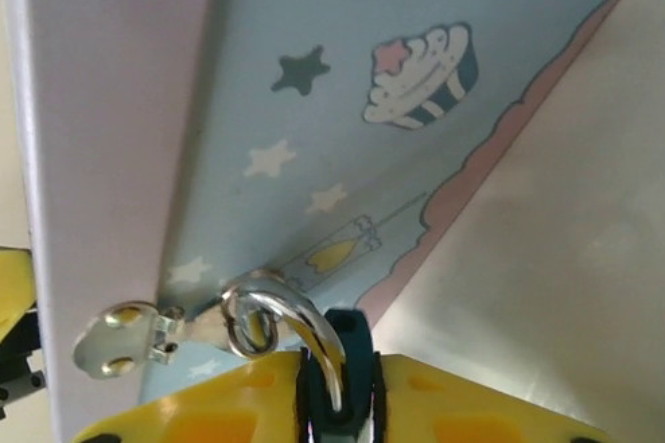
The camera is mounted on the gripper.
**Question:** Were this image turned on its side clockwise, would the hasp located at x=125, y=338 be shown above or below the small dark bluish padlock located at x=342, y=412?
**Answer:** above

**Question:** If one person said the hasp located at x=125, y=338 is left of the small dark bluish padlock located at x=342, y=412 and another said the small dark bluish padlock located at x=342, y=412 is left of the hasp located at x=125, y=338, which claim would be right, the second claim or the first claim?
**Answer:** the first claim

